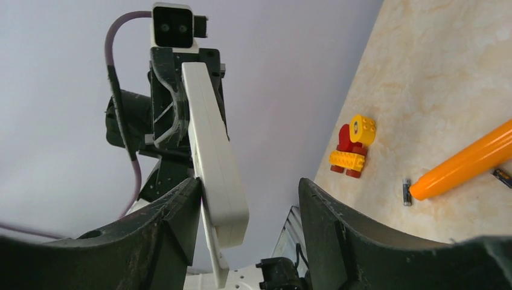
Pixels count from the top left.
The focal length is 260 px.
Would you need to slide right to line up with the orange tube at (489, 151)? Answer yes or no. Yes
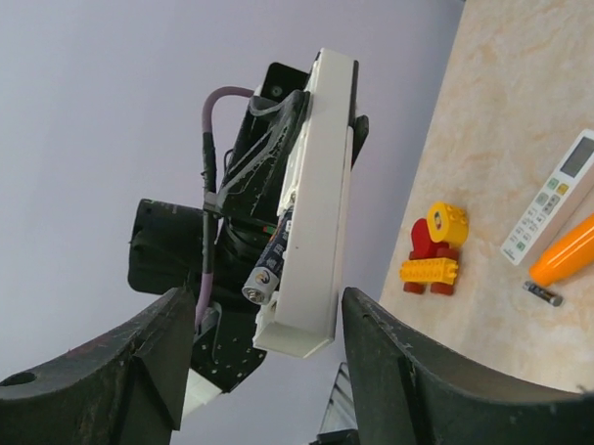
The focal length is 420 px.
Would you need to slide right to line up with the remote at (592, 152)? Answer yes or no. Yes
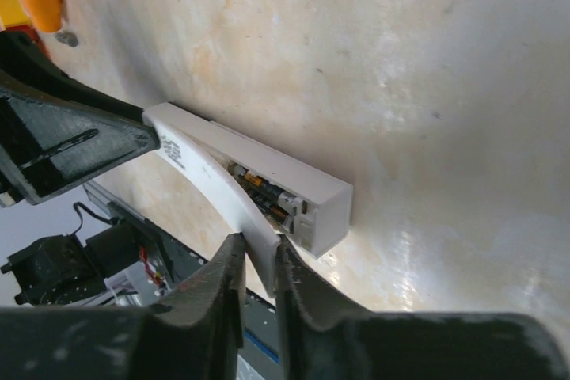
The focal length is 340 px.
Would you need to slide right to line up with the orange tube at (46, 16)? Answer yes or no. No
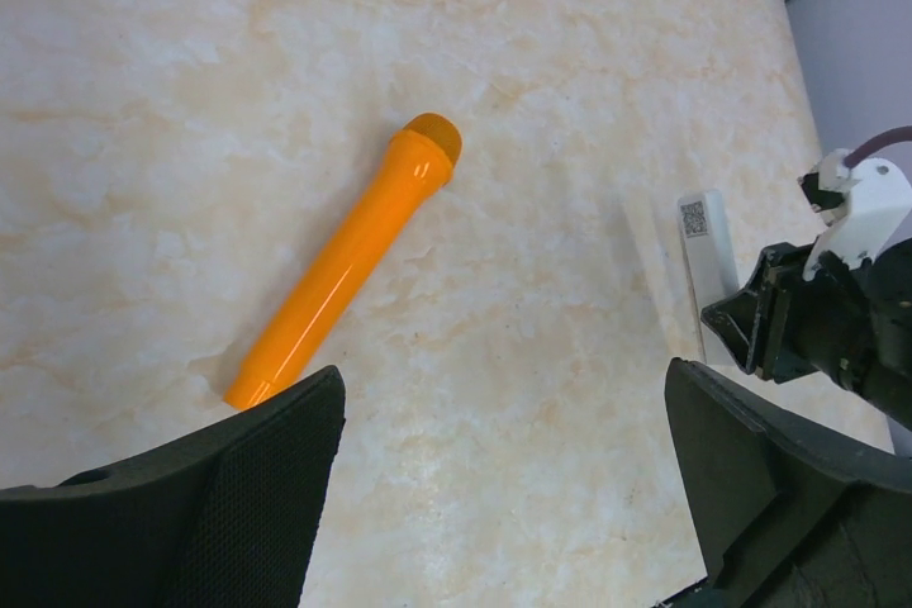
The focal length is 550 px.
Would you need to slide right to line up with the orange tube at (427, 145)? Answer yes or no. No
